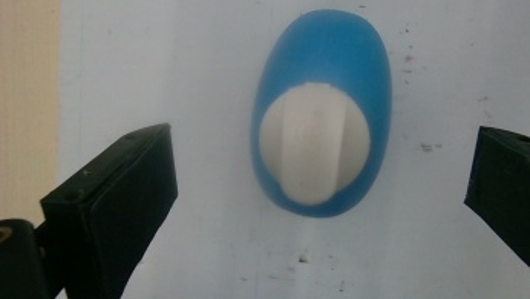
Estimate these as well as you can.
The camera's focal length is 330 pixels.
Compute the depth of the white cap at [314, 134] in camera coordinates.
Roughly 0.088 m.
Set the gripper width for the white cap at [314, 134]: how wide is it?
Roughly 0.031 m.
